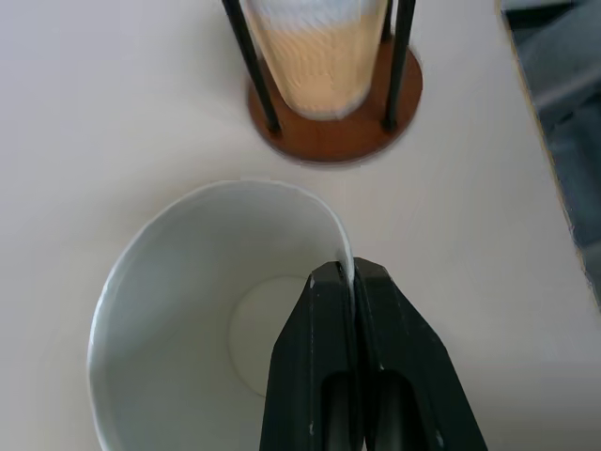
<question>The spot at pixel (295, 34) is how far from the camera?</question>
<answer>The estimated depth of the spot at pixel (295, 34) from the camera is 15.6cm.</answer>
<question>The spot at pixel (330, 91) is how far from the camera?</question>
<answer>The spot at pixel (330, 91) is at a depth of 19.4cm.</answer>
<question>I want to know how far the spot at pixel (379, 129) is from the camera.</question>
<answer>The picture puts the spot at pixel (379, 129) at a depth of 20.8cm.</answer>
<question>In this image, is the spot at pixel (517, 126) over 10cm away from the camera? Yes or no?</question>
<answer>Yes</answer>
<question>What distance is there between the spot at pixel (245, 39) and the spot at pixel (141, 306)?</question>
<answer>The distance separating the spot at pixel (245, 39) and the spot at pixel (141, 306) is roughly 12.9cm.</answer>
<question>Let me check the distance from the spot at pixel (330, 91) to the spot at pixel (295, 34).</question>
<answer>distance from the spot at pixel (330, 91) to the spot at pixel (295, 34) is roughly 4.3cm</answer>
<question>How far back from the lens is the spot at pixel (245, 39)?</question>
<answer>The z-distance from the camera to the spot at pixel (245, 39) is 16.9cm.</answer>
